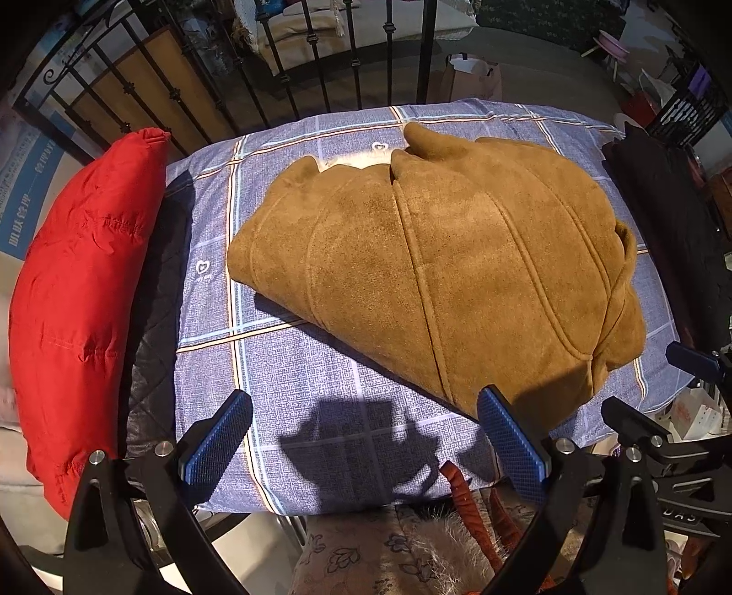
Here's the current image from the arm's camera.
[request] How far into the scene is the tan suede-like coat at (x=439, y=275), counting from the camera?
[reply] The depth is 20.3 cm.
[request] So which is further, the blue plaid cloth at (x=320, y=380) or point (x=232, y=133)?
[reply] Point (x=232, y=133) is deeper.
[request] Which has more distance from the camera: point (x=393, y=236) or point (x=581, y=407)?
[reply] Point (x=581, y=407).
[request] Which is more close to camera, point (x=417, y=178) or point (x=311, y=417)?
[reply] Should be point (x=417, y=178).
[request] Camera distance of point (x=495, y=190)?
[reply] About 19.9 cm.
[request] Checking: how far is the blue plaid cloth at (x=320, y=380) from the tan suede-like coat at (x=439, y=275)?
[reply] Roughly 21.8 cm in a straight line.
